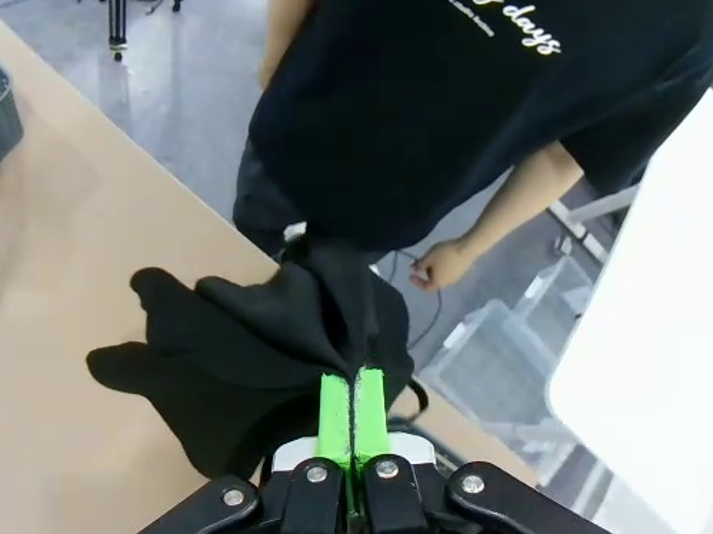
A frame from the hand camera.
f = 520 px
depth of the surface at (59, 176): 0.61 meters
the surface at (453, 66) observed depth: 0.45 meters
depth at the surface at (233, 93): 1.67 meters
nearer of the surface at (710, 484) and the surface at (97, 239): the surface at (97, 239)
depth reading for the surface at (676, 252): 1.00 meters
